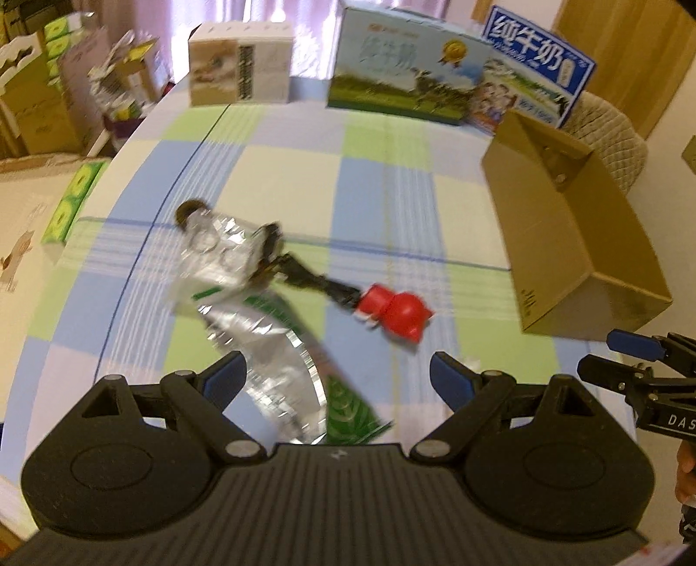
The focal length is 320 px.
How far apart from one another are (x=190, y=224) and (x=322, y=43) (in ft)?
4.502

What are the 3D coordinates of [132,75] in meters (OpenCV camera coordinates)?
(-0.663, -0.652, 0.738)

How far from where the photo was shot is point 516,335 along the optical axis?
350 millimetres

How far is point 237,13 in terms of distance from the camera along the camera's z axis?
1026mm

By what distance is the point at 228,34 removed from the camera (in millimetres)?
411

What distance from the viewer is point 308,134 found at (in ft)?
1.609

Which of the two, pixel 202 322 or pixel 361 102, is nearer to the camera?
pixel 202 322

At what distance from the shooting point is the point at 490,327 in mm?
351

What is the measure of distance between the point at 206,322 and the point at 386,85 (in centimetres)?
49.8

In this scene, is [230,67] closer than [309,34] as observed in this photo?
Yes

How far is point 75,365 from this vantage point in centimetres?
24.1

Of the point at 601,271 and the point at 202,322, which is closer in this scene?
the point at 202,322

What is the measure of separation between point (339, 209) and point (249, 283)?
167 mm

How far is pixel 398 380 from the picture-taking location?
0.301 meters

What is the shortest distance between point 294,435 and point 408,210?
12.66 inches

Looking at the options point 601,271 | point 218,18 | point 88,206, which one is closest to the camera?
point 88,206

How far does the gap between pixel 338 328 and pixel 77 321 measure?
0.289m

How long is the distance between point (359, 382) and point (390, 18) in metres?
0.529

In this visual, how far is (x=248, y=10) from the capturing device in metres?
1.027

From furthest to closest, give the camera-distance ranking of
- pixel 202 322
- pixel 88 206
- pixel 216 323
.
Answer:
pixel 88 206 → pixel 202 322 → pixel 216 323

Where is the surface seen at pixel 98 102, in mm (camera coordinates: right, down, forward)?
(-789, -576, 730)

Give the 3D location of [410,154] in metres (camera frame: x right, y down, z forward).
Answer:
(0.119, -0.204, 0.505)

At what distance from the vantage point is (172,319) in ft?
0.966
